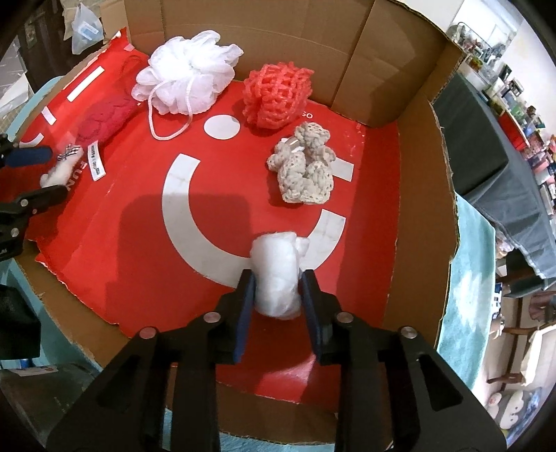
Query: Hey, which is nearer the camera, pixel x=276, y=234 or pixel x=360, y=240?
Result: pixel x=276, y=234
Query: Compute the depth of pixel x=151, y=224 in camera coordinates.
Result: ~129 mm
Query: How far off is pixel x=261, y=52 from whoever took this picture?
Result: ~159 mm
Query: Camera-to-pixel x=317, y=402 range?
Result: ~97 mm
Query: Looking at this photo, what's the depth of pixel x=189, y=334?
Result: ~66 mm
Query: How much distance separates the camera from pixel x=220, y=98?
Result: ~181 mm
